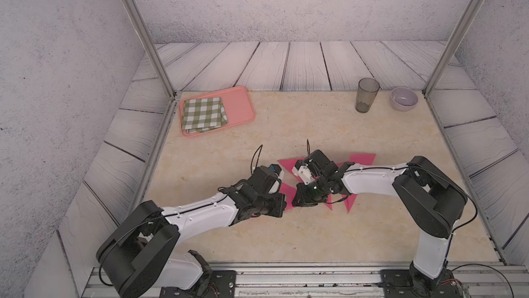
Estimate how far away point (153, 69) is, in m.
1.138
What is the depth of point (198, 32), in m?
1.053
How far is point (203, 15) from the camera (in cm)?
99.7
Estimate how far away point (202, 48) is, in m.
1.112
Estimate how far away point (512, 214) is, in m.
0.816
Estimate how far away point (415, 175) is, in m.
0.554
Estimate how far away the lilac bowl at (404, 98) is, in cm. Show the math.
Actual span ~ 11.8 cm
Endpoints: (389, 98), (418, 98)
Apparent span = 418 - 389 = 29 px
Focal length ~ 270 px
Depth = focal length * actual span / apparent span = 270 * 11.8 / 29 = 109.9 cm
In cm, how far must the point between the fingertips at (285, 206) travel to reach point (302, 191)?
9.6
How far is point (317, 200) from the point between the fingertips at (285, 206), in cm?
11.7
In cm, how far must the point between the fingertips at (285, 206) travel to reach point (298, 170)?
11.8
